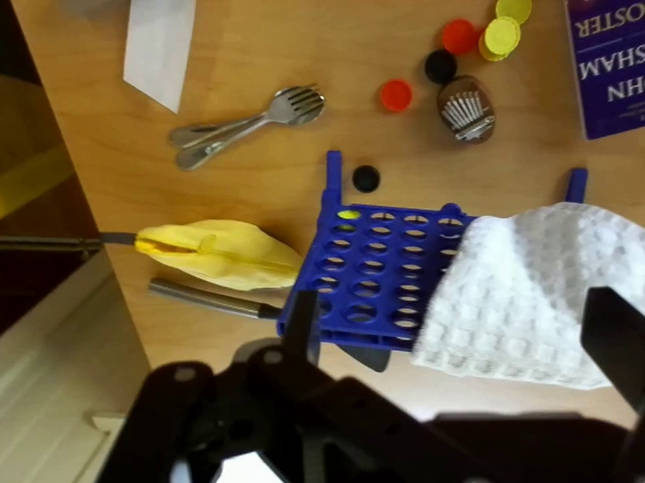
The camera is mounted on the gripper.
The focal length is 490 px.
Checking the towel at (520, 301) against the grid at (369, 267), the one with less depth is the towel.
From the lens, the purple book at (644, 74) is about 17 inches away.
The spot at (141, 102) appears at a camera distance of 23 inches.
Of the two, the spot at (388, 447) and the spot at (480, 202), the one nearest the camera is the spot at (388, 447).
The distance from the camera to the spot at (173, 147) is 23 inches.
